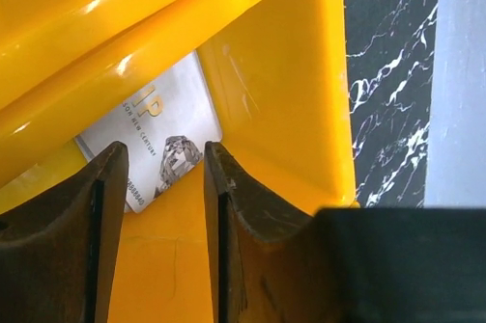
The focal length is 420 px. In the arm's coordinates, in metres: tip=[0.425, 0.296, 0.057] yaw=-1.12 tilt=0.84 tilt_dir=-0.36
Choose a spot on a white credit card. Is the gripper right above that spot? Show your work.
White credit card: pixel (162, 122)
Going straight down, the gripper lands at: (122, 127)
Error right in the image ≈ 0.020 m
Error up in the image ≈ -0.003 m
Image right, in the arm's axes = (cos(yaw), sin(yaw)) = (cos(-1.12), sin(-1.12)) = (0.436, -0.900)
Image up, in the arm's axes = (-sin(yaw), cos(yaw)) = (0.900, 0.436)
Move = error right × image right + error up × image up = 0.020 × (0.436, -0.900) + (-0.003) × (0.900, 0.436) = (0.006, -0.019) m
Goal = tip + move = (0.425, 0.296) + (0.006, -0.019) = (0.431, 0.277) m
Distance to move = √(0.006² + (-0.019)²) = 0.01992 m
Lined up (within 0.02 m)? 0.01992 < 0.02, so yes
